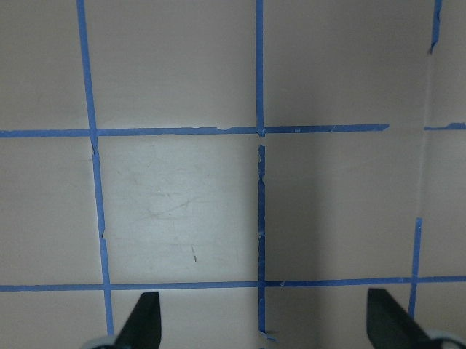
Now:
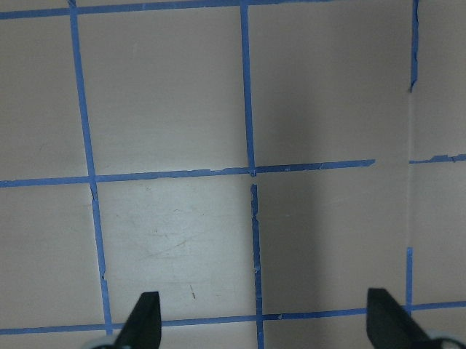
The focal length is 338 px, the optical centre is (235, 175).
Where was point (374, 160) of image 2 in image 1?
[388, 124]
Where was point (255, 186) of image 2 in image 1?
[263, 147]
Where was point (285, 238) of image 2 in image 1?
[292, 203]
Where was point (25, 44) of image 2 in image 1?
out of view
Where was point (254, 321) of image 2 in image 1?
[256, 287]
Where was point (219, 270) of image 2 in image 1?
[222, 233]
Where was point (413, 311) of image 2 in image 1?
[418, 283]
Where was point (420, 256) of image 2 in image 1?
[429, 227]
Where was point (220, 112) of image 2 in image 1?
[230, 66]
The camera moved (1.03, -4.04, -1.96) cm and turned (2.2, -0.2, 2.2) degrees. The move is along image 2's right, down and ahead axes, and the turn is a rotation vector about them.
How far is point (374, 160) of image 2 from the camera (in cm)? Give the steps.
Match in image 1: (388, 124)
Lens distortion: small
With the camera's turn undone = (388, 124) rotated by (-2.2, 0.2, -2.2) degrees = (387, 131)
Shift in y = 131 - 160 = -29 px
Pixels from centre = 131 - 175 = -44 px
Depth = (focal length * move down - pixels from centre * move ahead) / shift = (338 * (-4.04) - (-44) * (-1.96)) / (-29) = (-1365.52 - 86.24) / (-29) = -1451.76 / (-29) = 50.1 cm
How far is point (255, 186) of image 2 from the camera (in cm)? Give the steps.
Match in image 1: (263, 147)
Lens distortion: small
With the camera's turn undone = (263, 147) rotated by (-2.2, 0.2, -2.2) degrees = (263, 159)
Shift in y = 159 - 186 = -27 px
Pixels from centre = 159 - 175 = -16 px
Depth = (focal length * move down - pixels from centre * move ahead) / shift = (338 * (-4.04) - (-16) * (-1.96)) / (-27) = (-1365.52 - 31.36) / (-27) = -1396.88 / (-27) = 51.7 cm
